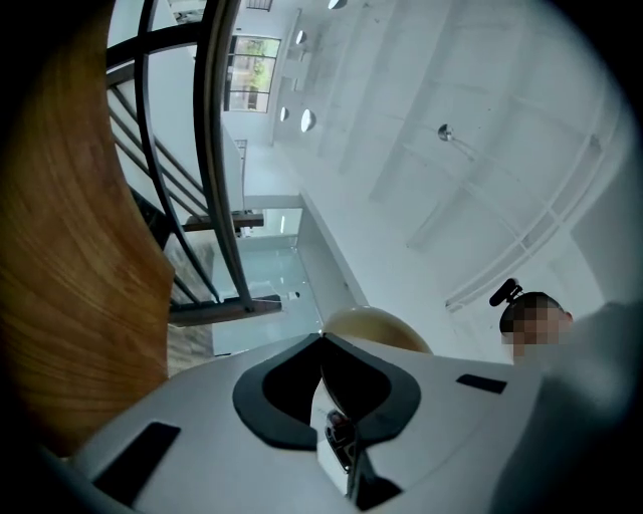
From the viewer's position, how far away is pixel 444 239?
1.969 metres

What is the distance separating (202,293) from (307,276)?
98.67 inches

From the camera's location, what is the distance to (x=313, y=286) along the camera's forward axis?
12.491ft

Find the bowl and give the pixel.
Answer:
(375, 325)

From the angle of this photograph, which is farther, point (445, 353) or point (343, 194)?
point (343, 194)

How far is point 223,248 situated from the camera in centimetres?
64.1

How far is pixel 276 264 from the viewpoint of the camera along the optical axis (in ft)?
13.018

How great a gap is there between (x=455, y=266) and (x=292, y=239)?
383.1 cm

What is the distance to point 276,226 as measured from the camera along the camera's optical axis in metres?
4.298

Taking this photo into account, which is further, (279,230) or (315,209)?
(279,230)

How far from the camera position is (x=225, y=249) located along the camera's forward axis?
644mm

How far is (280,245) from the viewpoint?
4.263 m

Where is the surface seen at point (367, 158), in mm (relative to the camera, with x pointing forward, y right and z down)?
(3140, 1139, -2399)

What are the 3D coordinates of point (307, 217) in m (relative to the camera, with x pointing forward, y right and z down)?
(3.686, -0.288, -1.023)

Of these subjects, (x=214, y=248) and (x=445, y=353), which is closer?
(x=445, y=353)

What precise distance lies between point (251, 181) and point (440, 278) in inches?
168.56

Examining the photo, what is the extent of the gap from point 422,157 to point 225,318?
3.673 metres

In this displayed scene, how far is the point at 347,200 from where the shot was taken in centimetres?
299.6
